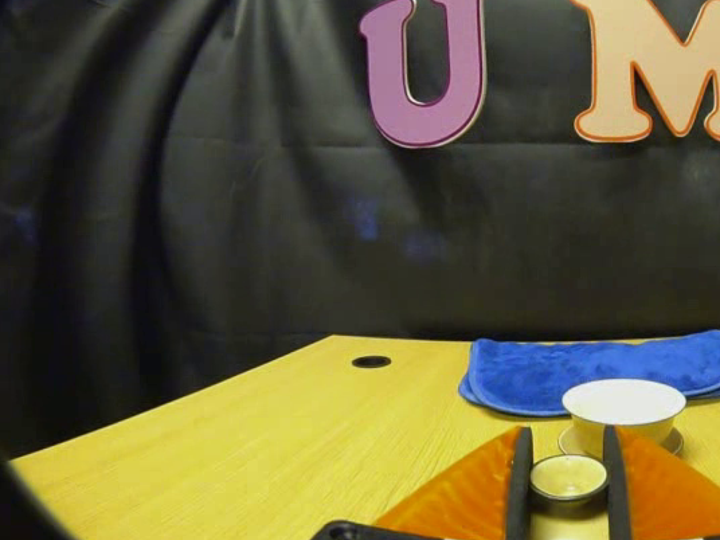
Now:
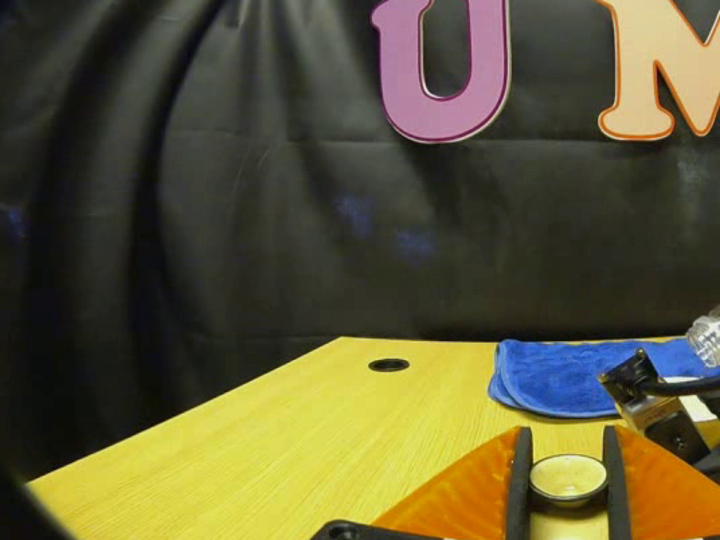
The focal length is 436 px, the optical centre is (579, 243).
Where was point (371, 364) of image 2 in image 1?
[354, 361]
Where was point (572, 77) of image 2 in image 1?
[552, 80]
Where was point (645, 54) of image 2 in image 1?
[622, 55]
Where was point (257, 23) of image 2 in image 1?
[251, 33]
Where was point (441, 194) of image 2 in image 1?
[426, 197]
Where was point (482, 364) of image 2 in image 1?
[457, 362]
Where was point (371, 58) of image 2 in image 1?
[359, 65]
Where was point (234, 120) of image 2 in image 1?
[231, 128]
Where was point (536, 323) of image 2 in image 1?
[523, 322]
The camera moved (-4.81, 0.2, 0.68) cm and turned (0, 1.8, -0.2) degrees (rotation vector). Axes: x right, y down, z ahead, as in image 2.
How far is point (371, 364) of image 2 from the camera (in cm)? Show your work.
Same point in image 1: (354, 361)
Lens distortion: too large to triangulate
Depth ~ 48.2 cm
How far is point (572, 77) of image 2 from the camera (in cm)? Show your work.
Same point in image 1: (552, 80)
Lens distortion: too large to triangulate
Depth ~ 57.5 cm
